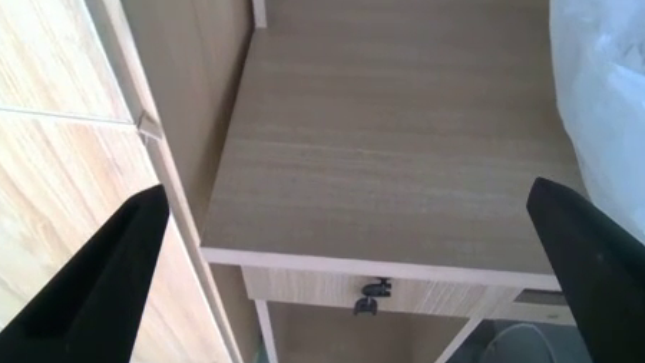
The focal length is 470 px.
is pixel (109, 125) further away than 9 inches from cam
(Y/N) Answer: Y
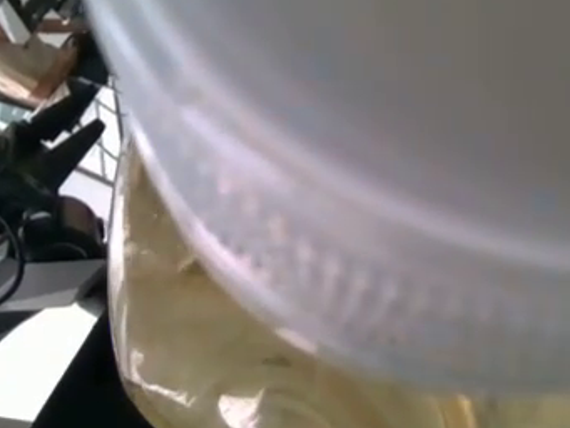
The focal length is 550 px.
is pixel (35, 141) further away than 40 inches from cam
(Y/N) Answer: N
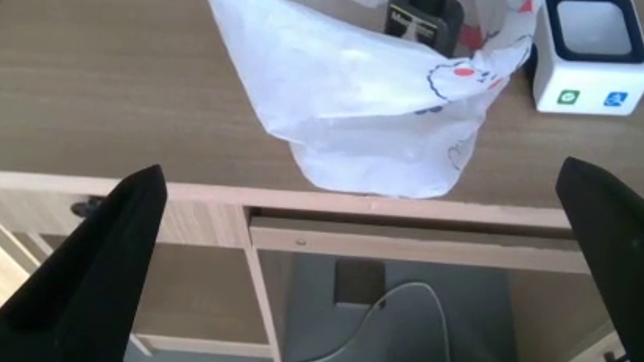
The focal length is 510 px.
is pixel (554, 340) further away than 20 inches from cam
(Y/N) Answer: Y
